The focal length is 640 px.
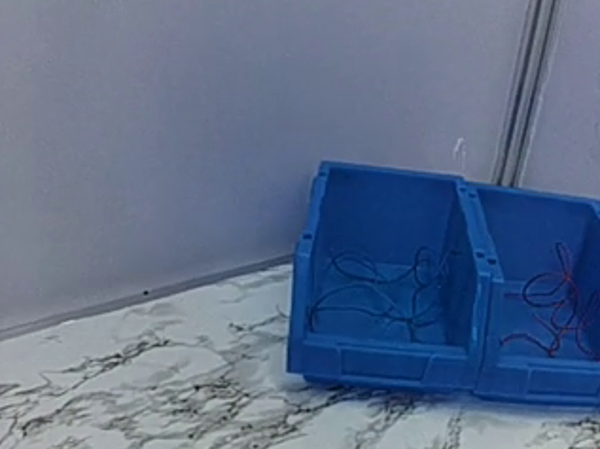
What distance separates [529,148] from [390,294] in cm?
38.6

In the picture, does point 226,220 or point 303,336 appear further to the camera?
point 226,220

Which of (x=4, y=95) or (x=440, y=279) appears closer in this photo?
(x=4, y=95)

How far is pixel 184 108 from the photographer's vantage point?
0.589 m

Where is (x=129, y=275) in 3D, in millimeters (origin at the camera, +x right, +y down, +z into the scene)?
(-172, 50, 629)

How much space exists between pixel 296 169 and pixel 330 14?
171 mm

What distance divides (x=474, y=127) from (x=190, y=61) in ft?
1.416

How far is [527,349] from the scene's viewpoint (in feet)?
1.905

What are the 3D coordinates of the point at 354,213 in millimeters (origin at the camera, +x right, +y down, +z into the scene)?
(58, -12, 677)

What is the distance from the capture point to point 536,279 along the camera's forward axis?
67.7 centimetres

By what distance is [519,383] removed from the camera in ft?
1.578

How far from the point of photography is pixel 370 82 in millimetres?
703

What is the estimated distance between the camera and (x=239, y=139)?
63.8 centimetres

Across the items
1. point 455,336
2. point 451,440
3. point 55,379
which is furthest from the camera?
point 455,336

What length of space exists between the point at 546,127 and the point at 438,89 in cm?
20.2

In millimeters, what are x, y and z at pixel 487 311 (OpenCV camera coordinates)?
(144, 68, 476)

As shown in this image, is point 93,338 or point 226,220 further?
point 226,220

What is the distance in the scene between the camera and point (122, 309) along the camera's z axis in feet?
1.965

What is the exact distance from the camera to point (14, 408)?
0.467m

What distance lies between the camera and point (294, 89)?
65.0 centimetres

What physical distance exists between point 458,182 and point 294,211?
0.188 metres

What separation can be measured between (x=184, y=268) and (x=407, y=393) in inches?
10.75

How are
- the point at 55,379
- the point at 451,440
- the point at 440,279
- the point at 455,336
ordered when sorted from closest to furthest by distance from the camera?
the point at 451,440 → the point at 55,379 → the point at 455,336 → the point at 440,279
